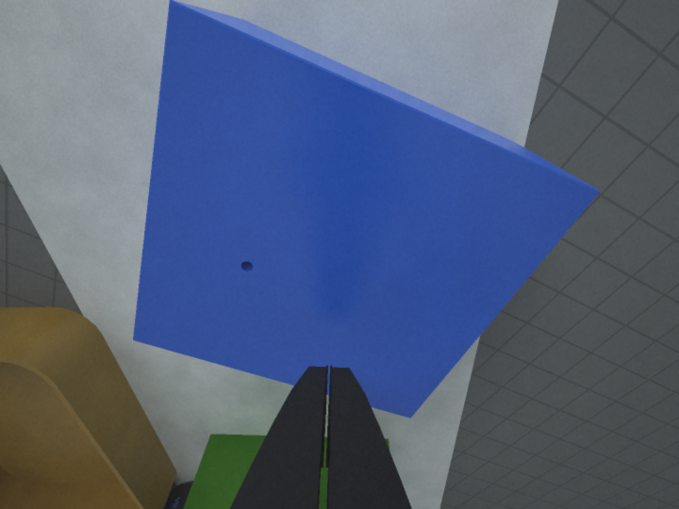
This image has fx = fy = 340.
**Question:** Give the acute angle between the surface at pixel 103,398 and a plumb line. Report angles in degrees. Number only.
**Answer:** 0

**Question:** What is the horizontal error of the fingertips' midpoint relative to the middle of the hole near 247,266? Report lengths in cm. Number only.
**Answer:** 4.6

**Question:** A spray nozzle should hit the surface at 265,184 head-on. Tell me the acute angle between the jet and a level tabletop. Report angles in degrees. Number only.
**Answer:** 90

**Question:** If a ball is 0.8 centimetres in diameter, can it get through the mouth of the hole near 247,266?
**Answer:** No.

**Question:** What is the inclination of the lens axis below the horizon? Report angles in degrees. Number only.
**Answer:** 59

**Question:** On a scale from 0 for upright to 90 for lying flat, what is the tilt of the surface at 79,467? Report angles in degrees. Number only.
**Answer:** 90

